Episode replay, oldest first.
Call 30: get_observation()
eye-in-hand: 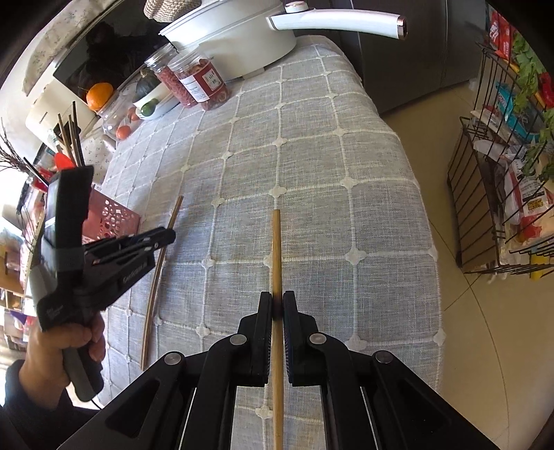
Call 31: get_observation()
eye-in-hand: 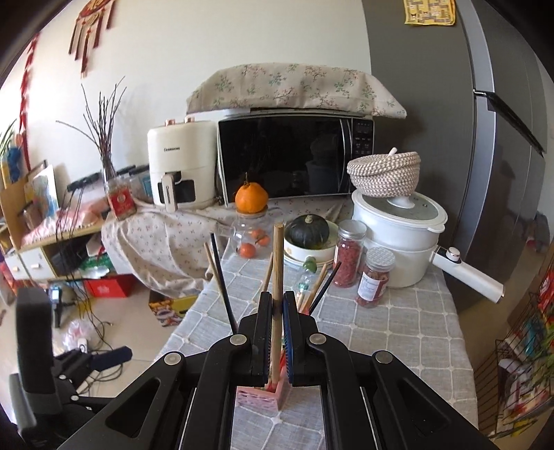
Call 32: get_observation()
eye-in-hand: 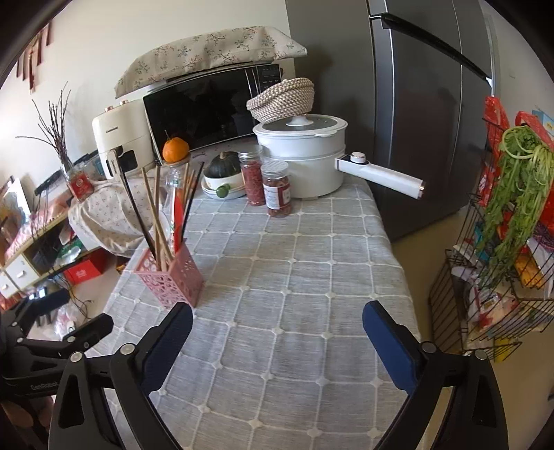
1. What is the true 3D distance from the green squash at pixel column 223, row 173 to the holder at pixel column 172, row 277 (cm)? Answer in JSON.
{"answer_cm": 34.9}
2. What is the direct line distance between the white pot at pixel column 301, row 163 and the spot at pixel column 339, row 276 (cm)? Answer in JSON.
{"answer_cm": 25.5}
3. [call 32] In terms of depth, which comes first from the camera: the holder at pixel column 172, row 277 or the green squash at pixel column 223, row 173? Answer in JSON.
{"answer": "holder"}
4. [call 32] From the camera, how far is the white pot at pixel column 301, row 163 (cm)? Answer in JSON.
{"answer_cm": 44.2}
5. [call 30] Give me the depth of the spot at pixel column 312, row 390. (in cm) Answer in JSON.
{"answer_cm": 13.9}
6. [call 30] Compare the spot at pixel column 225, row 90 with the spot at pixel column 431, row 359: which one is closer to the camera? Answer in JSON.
{"answer": "spot at pixel column 431, row 359"}
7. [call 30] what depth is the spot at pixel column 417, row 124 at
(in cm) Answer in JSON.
{"answer_cm": 48.5}
